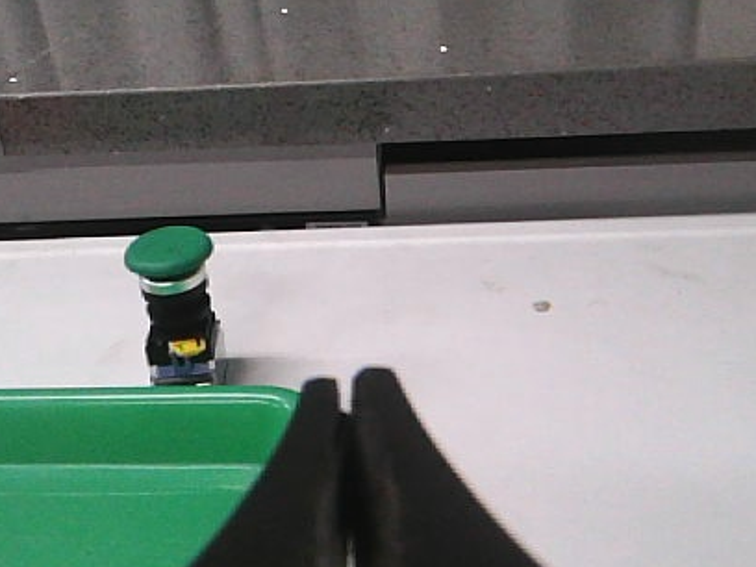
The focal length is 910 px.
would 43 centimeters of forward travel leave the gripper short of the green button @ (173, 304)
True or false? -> false
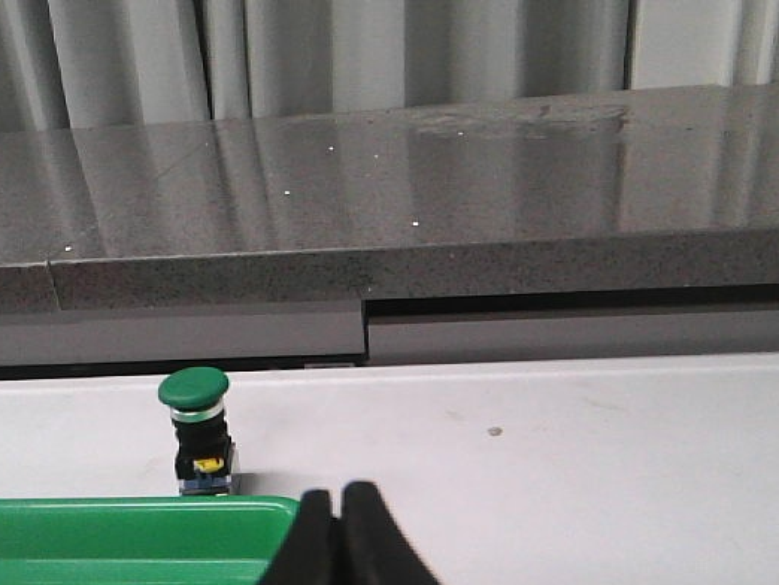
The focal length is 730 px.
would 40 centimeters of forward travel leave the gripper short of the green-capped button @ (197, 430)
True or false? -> false
